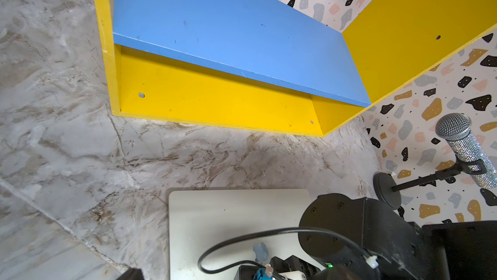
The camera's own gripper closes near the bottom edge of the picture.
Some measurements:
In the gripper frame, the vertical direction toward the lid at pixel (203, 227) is down.
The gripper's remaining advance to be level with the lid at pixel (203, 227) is 173 mm.
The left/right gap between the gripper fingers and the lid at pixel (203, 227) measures 54 mm left.
